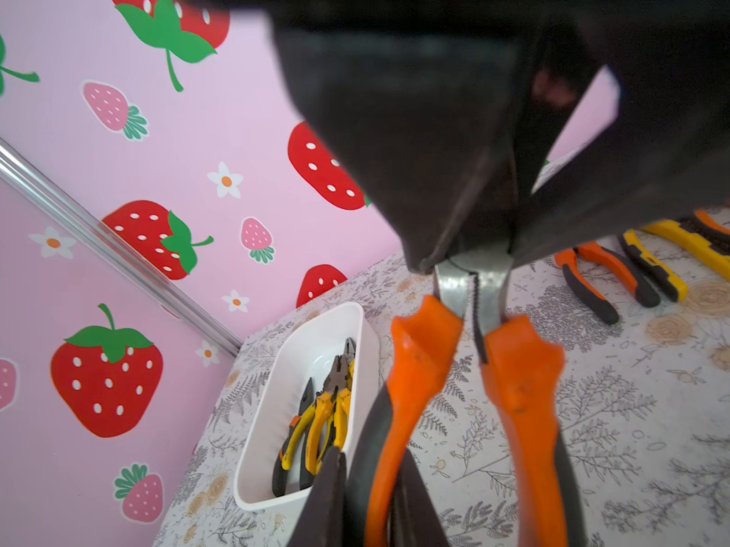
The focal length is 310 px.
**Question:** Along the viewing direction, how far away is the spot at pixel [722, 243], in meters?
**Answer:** Depth: 0.244 m.

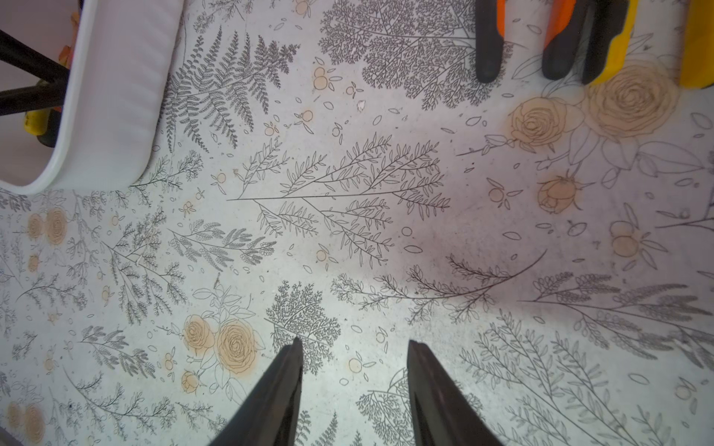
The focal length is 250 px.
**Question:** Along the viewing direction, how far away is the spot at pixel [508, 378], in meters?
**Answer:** Depth: 0.142 m.

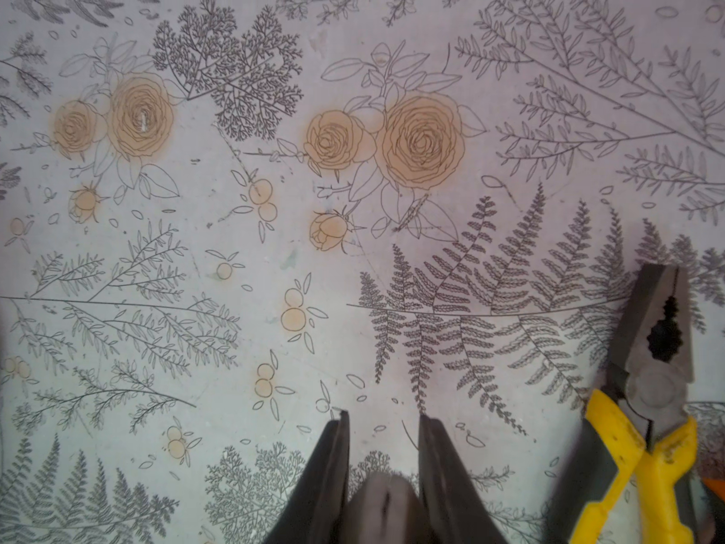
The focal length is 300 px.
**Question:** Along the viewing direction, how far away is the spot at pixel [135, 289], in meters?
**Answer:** Depth: 0.166 m.

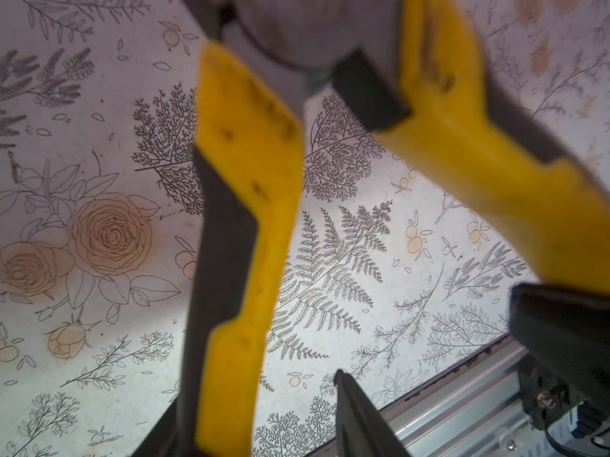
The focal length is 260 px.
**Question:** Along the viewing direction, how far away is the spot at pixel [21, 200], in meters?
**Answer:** Depth: 0.101 m.

